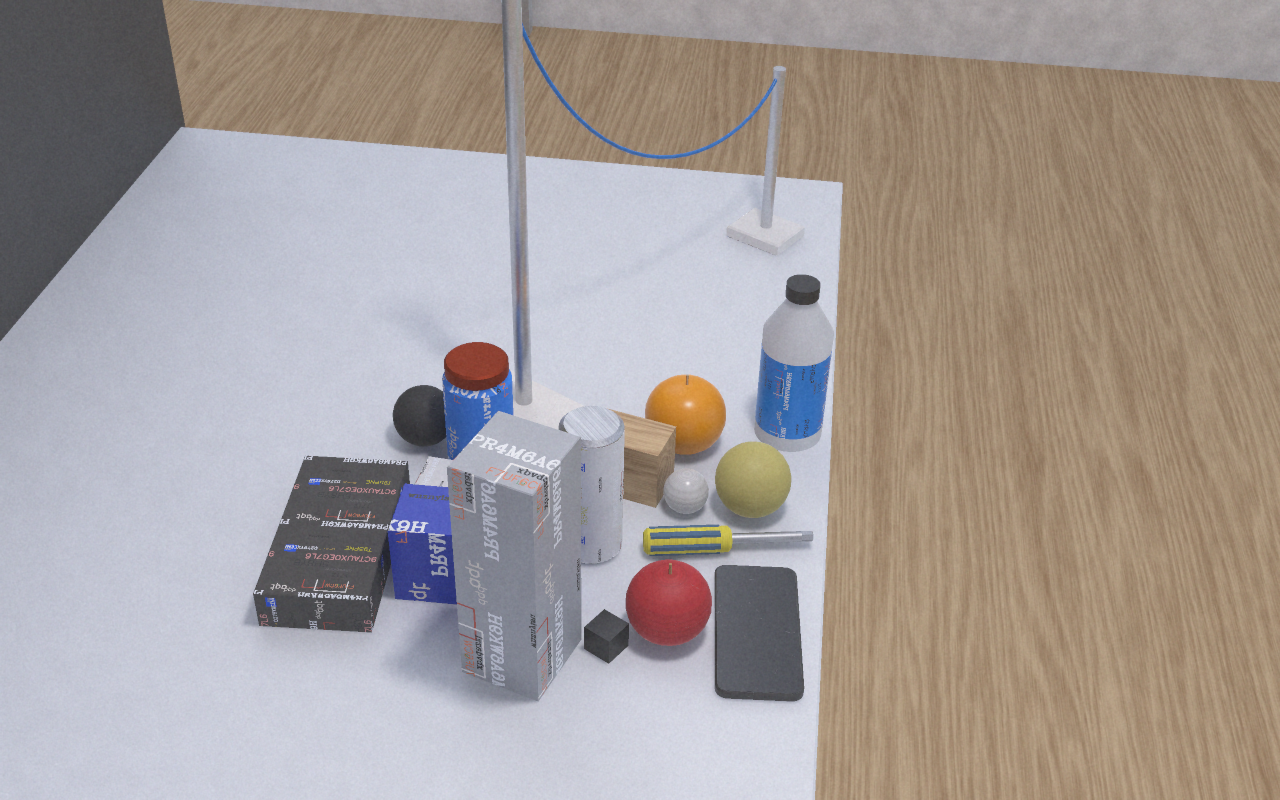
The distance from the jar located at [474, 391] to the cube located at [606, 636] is 0.8 ft.
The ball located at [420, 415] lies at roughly 4.3 ft from the camera.
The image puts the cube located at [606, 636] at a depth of 3.7 ft.
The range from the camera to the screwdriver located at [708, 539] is 4.0 ft.
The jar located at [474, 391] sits 4.1 ft from the camera.
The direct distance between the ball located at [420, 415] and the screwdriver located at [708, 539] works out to 0.9 ft.
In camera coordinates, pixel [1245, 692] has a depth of 7.5 ft.
